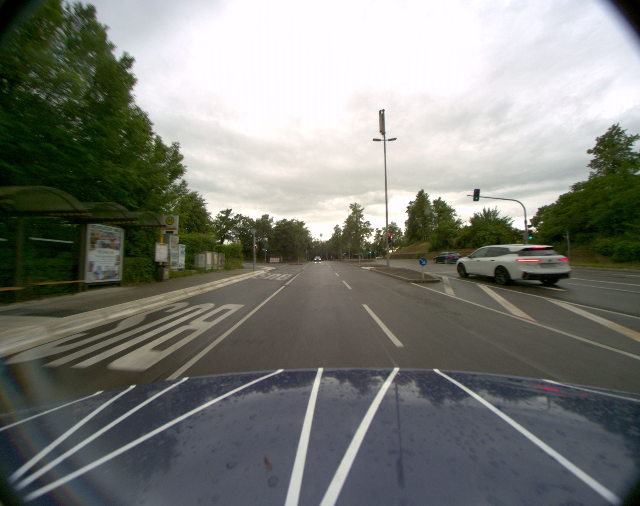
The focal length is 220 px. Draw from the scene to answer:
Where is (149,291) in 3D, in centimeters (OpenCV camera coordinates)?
(-664, 138, 866)

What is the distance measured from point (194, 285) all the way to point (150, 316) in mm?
4749

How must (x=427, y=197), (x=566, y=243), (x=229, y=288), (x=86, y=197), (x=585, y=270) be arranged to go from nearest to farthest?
1. (x=86, y=197)
2. (x=229, y=288)
3. (x=585, y=270)
4. (x=566, y=243)
5. (x=427, y=197)

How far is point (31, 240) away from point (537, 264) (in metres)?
17.0

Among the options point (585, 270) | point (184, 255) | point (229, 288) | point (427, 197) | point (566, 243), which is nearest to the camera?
point (229, 288)

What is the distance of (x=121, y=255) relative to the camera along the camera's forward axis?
28.6ft

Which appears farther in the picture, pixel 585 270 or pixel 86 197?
pixel 585 270

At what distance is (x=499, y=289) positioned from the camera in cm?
908

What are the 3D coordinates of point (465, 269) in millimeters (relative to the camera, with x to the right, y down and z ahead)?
(7615, 752, 11859)

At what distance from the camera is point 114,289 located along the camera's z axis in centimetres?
855

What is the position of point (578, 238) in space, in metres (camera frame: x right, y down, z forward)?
(22.81, -1.51, 19.93)

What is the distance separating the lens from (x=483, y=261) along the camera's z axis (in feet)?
35.1

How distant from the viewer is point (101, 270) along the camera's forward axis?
7.91m

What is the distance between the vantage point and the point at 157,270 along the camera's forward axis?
1089 cm

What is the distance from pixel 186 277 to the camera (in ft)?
42.9

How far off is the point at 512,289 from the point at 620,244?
1488 cm

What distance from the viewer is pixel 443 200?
63.5 m

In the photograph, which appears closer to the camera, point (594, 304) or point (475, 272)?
point (594, 304)

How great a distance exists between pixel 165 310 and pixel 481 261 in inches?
512

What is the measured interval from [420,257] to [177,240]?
149ft

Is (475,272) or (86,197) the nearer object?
(86,197)

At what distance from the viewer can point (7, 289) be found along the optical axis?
5708 mm

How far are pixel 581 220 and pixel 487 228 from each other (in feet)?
35.5
